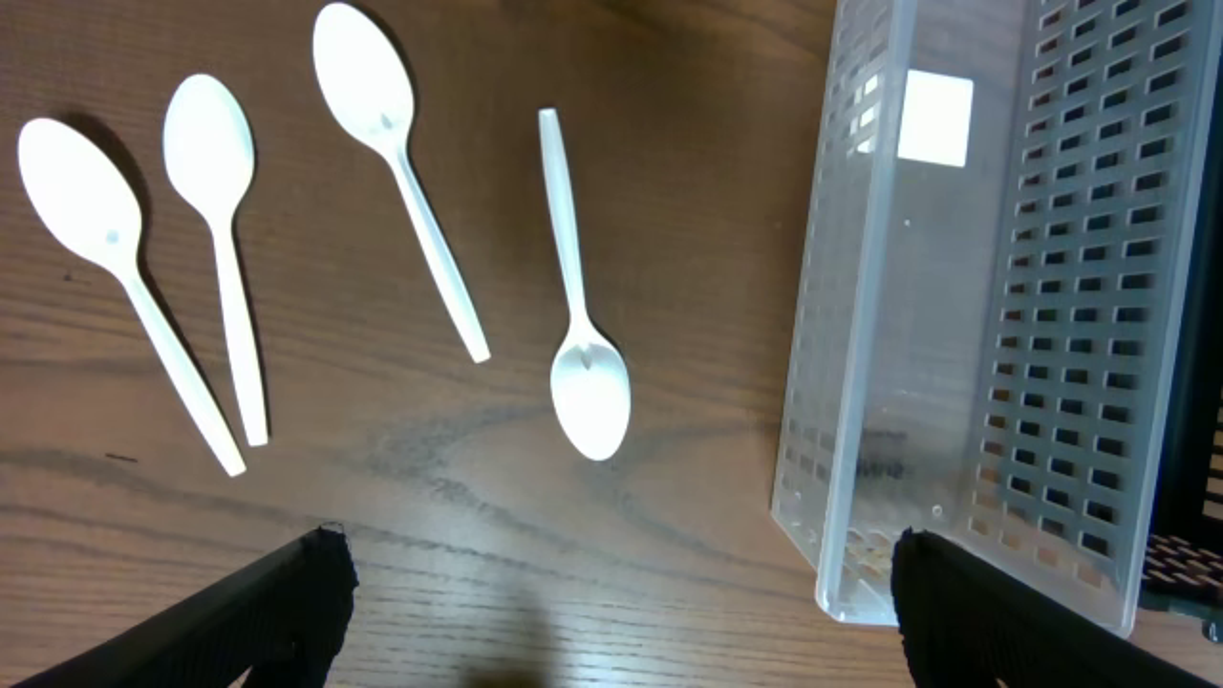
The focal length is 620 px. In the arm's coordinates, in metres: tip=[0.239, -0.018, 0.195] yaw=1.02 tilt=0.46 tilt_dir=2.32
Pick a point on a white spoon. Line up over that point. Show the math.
White spoon: pixel (593, 400)
Where the gripper would land: (557, 409)
Gap right in the image ≈ 0.017 m
Gap up in the image ≈ 0.005 m
Image right, in the arm's axes = (cos(yaw), sin(yaw)) = (cos(1.02), sin(1.02)) = (0.523, 0.852)
Image up, in the arm's axes = (-sin(yaw), cos(yaw)) = (-0.852, 0.523)
Move = gap right × image right + gap up × image up = 0.017 × (0.523, 0.852) + 0.005 × (-0.852, 0.523) = (0.005, 0.017) m
New position = tip + move = (0.239, -0.018) + (0.005, 0.017) = (0.244, -0.001) m
Length of the move = √(0.005² + 0.017²) = 0.018 m
Lined up to begin with (within 0.02 m)? 0.018 < 0.02, so yes
